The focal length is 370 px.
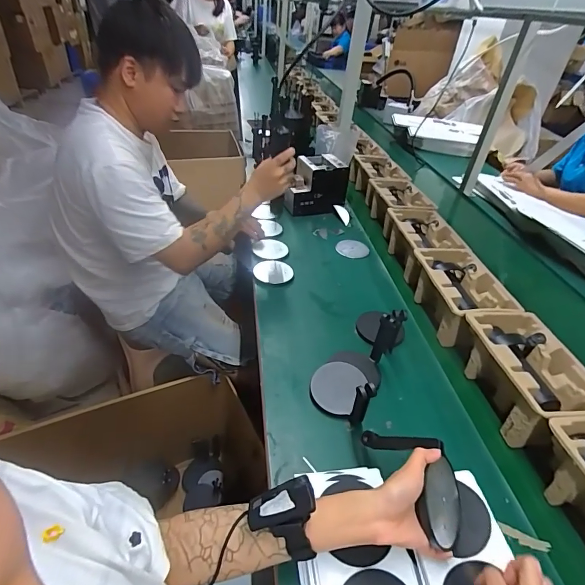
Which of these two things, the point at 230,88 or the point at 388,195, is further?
the point at 230,88

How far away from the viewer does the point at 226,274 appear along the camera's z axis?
1.35 m

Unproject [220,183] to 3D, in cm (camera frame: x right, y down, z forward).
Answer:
(-29.4, -44.9, 152.2)

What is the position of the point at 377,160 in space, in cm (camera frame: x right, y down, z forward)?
(32.0, -49.9, 139.6)

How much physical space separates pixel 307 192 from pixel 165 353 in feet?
2.14

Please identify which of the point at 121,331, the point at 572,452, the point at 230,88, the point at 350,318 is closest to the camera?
the point at 572,452

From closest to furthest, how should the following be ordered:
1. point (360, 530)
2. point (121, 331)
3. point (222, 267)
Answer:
point (360, 530) → point (121, 331) → point (222, 267)

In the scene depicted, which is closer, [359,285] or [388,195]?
[359,285]

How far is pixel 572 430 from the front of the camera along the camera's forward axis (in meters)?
0.56

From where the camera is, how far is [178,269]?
865 mm

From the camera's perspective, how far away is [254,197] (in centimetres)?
88.3

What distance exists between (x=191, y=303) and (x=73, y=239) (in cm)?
32.6

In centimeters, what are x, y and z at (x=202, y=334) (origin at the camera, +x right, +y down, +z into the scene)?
(-24.8, 11.5, 102.1)

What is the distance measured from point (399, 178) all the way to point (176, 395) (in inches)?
40.15

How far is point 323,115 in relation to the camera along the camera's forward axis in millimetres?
1870

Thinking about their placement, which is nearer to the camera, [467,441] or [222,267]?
[467,441]

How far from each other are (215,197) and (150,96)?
70.7 cm

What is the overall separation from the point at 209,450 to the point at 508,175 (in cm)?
158.5

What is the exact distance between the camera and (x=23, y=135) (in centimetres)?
123.2

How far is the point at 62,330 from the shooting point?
110.2 cm

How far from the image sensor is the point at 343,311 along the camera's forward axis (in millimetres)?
828

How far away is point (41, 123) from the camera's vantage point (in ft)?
4.10

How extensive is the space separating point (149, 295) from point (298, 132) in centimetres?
78.9
